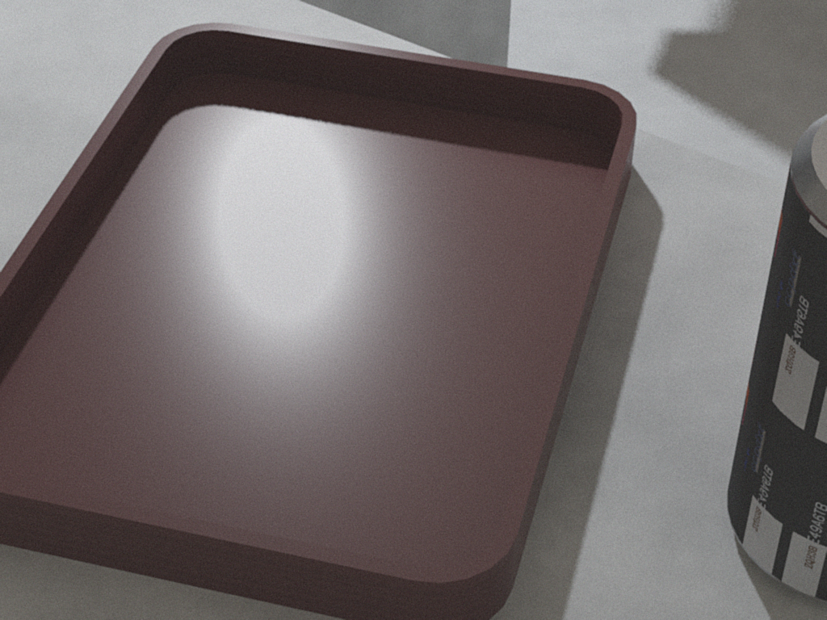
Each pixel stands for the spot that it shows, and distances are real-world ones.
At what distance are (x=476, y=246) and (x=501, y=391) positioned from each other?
0.219ft

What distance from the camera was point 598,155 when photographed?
0.611m

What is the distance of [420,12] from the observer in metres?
0.887

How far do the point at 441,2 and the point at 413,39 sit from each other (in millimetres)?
23

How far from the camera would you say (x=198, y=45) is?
0.636 metres

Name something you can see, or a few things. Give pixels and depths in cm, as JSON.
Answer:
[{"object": "tray", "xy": [308, 322], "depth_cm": 54.5}]

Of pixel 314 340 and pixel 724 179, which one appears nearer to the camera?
pixel 314 340

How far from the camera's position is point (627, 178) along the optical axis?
59.5 cm

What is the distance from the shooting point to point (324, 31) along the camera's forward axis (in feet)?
2.204

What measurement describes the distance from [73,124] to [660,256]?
20.9 cm

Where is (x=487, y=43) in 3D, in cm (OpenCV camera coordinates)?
(3.8, -13.6, 91.6)

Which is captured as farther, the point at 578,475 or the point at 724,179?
the point at 724,179

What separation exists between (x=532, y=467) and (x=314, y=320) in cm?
10.0

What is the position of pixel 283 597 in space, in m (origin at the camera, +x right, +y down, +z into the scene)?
(-0.034, 0.074, 0.465)

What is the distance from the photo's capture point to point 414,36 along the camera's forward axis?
89.5cm

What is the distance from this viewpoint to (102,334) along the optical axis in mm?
540

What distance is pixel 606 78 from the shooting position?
969 millimetres

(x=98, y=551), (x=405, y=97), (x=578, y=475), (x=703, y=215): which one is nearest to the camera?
(x=98, y=551)
